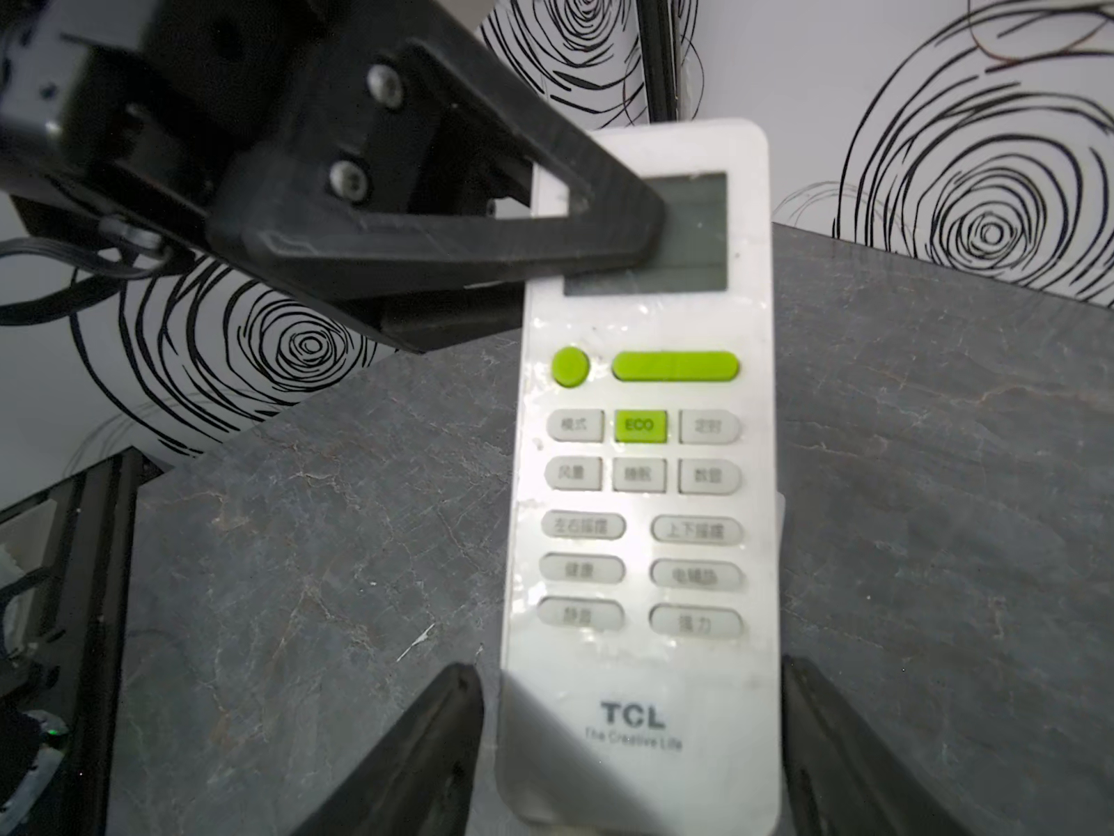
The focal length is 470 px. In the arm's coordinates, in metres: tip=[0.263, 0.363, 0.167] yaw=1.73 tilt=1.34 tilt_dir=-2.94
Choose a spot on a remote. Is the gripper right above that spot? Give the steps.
Remote: pixel (641, 492)
Spot straight below the gripper: (620, 682)
Gap right in the picture: about 0.010 m
Gap up in the picture: about 0.022 m
Picture right, in the arm's axes = (cos(yaw), sin(yaw)) = (cos(1.73), sin(1.73)) = (-0.159, 0.987)
Picture up, in the arm's axes = (-sin(yaw), cos(yaw)) = (-0.987, -0.159)
Move = gap right * picture right + gap up * picture up = 0.010 * (-0.159, 0.987) + 0.022 * (-0.987, -0.159) = (-0.023, 0.006) m
Target = tip + move = (0.263, 0.363) + (-0.023, 0.006) = (0.240, 0.369) m
Distance to move = sqrt((-0.023)^2 + 0.006^2) = 0.024 m
Lined up (within 0.02 m)? 0.024 >= 0.02, so no
